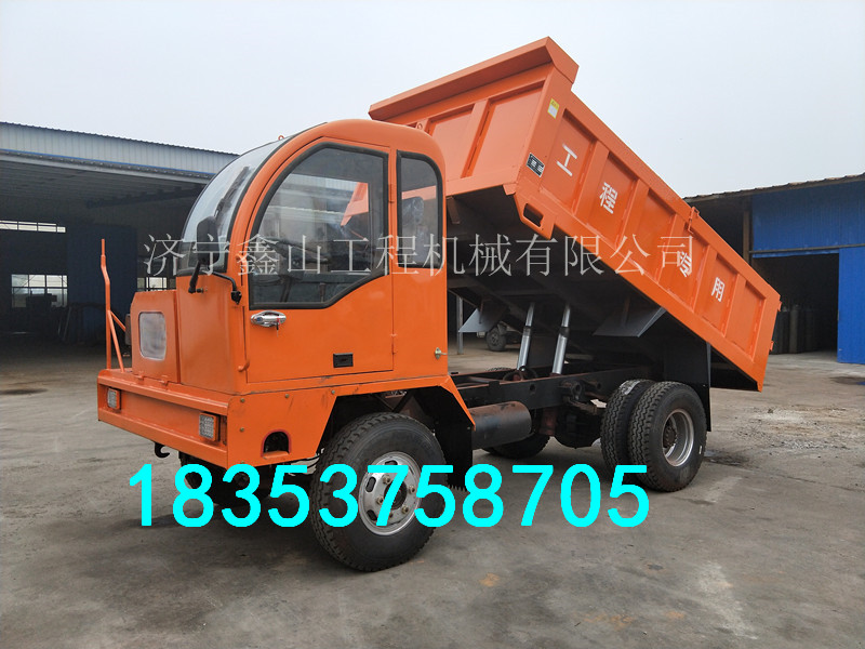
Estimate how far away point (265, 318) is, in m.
2.832
